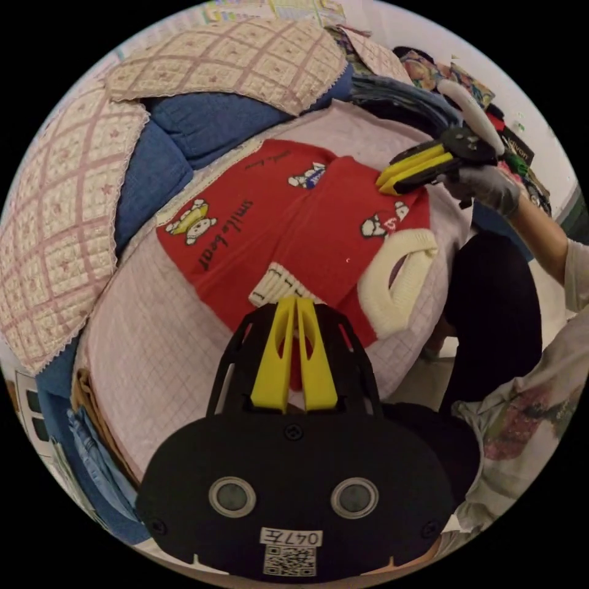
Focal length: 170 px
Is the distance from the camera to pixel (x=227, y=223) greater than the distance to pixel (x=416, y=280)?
Yes
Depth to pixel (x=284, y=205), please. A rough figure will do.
0.30 m
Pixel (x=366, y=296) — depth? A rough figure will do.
0.23 m
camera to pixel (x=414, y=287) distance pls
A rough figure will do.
0.23 m
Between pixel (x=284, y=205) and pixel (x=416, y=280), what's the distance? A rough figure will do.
0.27 m
